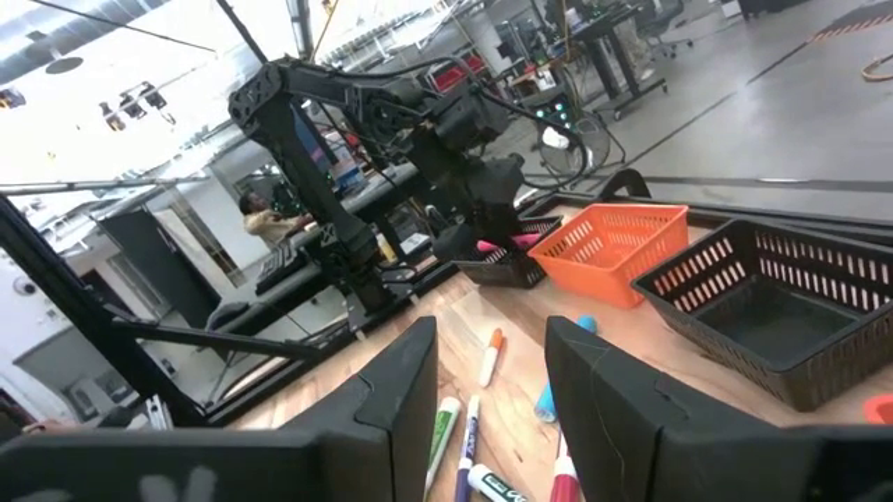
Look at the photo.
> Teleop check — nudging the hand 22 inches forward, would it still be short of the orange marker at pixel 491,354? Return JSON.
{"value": false}
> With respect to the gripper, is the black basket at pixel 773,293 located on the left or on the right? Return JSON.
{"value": "right"}
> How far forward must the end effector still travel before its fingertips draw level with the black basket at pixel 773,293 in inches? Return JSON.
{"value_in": 9.0}
